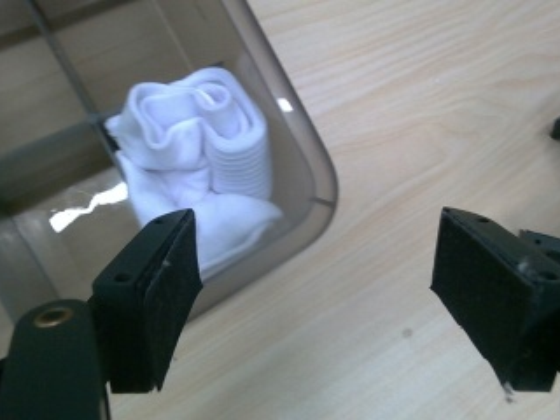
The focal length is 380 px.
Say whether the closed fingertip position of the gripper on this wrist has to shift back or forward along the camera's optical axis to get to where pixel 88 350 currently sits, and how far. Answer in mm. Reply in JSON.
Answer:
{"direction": "back", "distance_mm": 56}

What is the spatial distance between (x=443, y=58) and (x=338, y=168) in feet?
0.355

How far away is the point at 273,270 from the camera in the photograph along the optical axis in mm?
212

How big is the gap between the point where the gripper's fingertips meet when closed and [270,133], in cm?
5.2

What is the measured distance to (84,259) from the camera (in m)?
0.190

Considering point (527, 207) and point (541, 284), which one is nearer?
point (541, 284)

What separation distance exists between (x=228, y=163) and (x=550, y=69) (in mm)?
263

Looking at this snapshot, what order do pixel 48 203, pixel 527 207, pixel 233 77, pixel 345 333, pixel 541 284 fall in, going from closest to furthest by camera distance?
pixel 541 284 < pixel 233 77 < pixel 48 203 < pixel 345 333 < pixel 527 207

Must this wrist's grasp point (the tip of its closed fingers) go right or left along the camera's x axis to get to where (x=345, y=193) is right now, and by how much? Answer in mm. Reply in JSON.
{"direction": "right", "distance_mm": 29}

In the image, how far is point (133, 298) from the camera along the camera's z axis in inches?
2.62

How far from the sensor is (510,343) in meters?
0.073

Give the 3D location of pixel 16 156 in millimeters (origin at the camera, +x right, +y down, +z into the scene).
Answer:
(-101, -20, 144)

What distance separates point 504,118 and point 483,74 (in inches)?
1.31

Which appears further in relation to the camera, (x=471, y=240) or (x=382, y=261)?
(x=382, y=261)

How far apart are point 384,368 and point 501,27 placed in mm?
244

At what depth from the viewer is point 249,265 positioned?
0.685 feet

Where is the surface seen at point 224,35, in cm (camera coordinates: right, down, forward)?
(-2.1, -6.8, 14.8)

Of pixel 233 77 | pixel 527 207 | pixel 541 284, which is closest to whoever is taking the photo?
pixel 541 284

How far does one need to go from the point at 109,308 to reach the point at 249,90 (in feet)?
0.343

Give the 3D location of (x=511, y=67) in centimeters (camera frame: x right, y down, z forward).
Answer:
(16.2, -10.0, 26.3)

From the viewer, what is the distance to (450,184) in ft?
0.800

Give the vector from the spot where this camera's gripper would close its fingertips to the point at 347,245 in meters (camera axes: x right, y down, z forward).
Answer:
(0.030, 0.014, 0.110)

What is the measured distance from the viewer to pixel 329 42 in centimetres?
23.1

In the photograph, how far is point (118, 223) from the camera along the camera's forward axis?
194 millimetres

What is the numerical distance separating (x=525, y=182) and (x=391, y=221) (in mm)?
108

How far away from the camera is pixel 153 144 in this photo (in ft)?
0.468

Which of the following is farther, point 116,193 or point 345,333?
point 345,333
